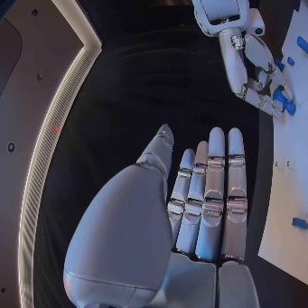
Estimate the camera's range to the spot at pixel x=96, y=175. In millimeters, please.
693 millimeters
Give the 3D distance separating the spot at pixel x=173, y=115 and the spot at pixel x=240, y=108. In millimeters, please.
356 millimeters
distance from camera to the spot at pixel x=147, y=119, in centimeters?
68.7 centimeters
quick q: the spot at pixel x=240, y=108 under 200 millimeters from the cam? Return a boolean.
false
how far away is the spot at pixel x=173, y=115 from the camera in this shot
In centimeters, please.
64.3 centimeters
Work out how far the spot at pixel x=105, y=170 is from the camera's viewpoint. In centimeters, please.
67.9 centimeters
